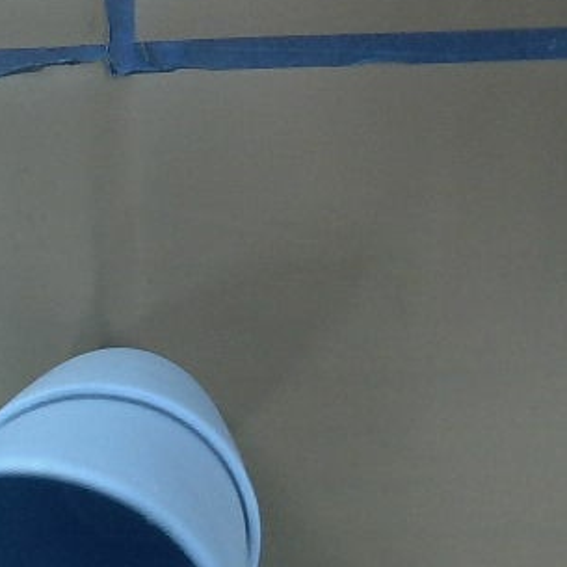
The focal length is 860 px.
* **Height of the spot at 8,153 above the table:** 0.0 centimetres
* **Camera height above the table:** 30.0 centimetres
